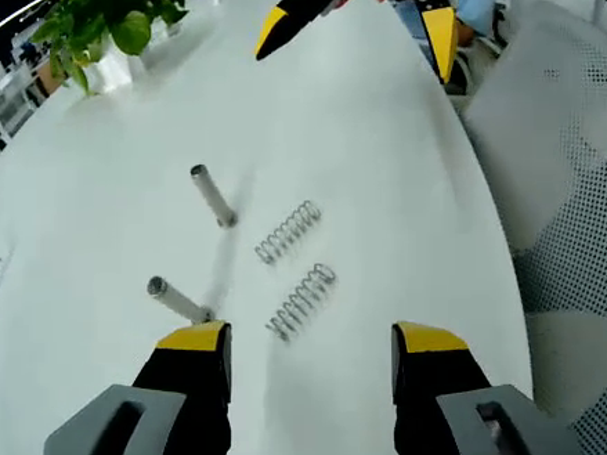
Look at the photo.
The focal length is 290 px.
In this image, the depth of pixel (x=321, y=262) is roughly nineteen centimetres.
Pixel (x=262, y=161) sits twenty-six centimetres from the camera.
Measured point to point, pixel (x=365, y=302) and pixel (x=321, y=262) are four centimetres apart.
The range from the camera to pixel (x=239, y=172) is twenty-five centimetres.
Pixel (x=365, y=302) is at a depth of seventeen centimetres.
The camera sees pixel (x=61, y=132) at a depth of forty-three centimetres.
